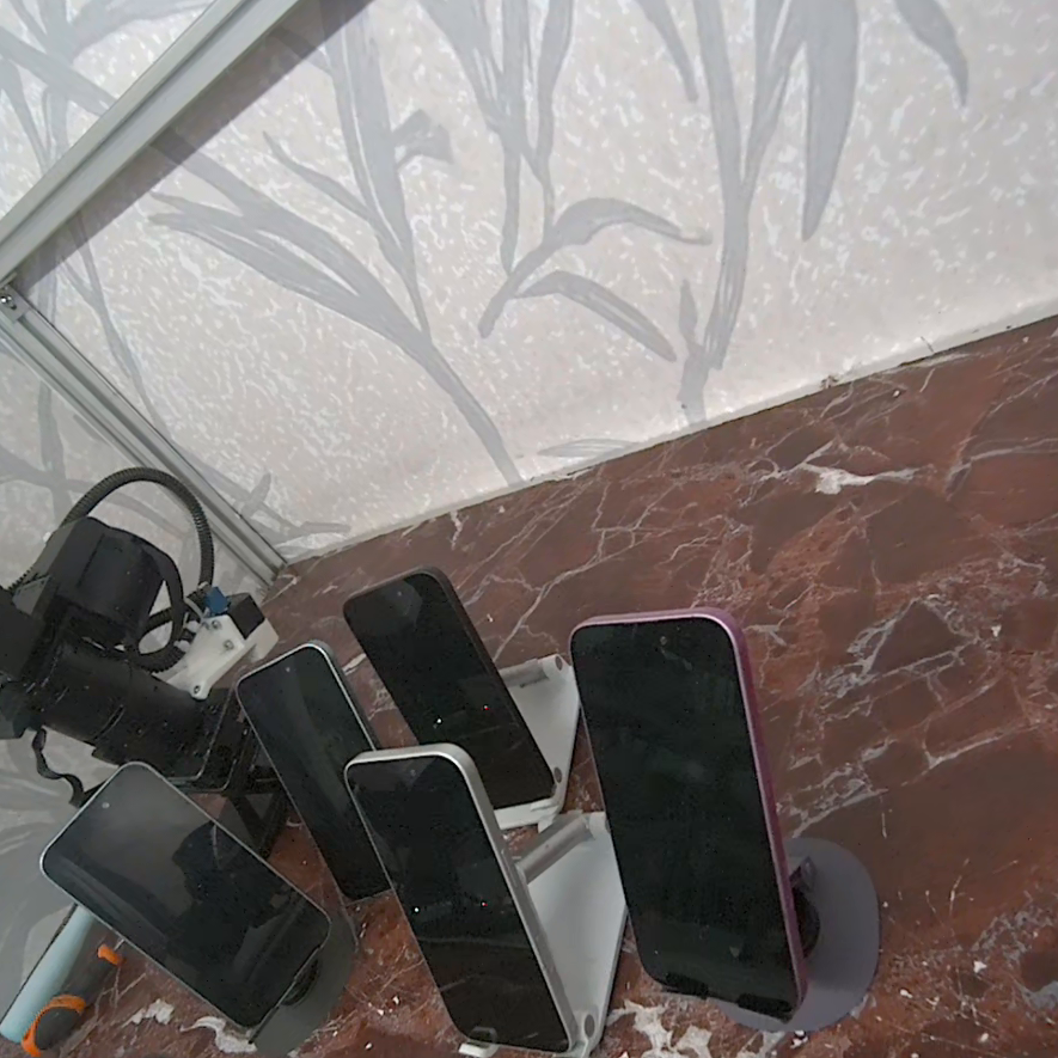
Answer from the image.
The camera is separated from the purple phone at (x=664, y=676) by 29 cm.
